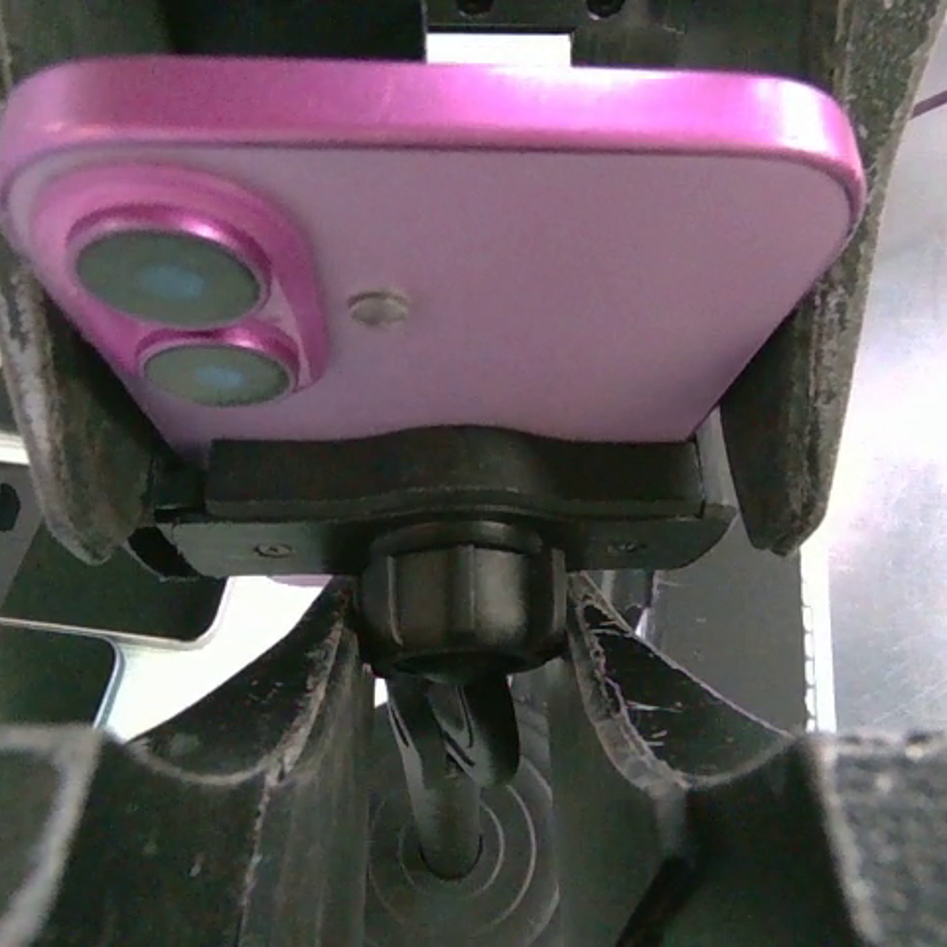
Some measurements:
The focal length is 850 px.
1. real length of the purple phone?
7.0 centimetres.
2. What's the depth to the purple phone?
7.2 centimetres.
